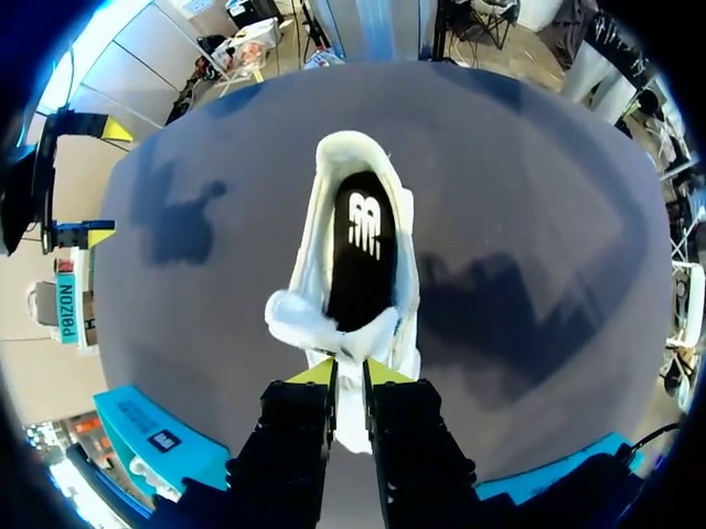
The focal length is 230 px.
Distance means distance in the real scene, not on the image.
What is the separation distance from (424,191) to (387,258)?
0.326 ft

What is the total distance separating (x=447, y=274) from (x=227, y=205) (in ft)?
0.961

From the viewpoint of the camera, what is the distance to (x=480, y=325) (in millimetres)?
218

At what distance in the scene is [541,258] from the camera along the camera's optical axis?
8.15 inches

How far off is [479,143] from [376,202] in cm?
17.0

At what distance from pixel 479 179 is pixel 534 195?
80 mm

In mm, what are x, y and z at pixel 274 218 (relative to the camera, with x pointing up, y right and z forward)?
(62, -94, 268)

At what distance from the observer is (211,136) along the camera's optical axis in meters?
0.304

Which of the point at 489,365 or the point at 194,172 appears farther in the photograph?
the point at 194,172

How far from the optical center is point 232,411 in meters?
0.269

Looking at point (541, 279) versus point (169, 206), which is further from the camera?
point (169, 206)

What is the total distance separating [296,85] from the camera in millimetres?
278

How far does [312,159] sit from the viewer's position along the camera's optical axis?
0.864 feet

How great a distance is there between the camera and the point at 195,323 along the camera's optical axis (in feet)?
0.937

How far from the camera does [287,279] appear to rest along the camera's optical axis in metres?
0.260

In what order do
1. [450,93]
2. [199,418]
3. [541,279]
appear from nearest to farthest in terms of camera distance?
[541,279] < [450,93] < [199,418]

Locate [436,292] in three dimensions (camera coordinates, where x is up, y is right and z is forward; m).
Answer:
(-0.024, 0.088, 0.230)

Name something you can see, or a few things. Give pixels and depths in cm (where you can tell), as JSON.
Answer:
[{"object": "white tongue", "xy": [299, 314]}, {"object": "black insole", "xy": [361, 249], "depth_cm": 20.3}]
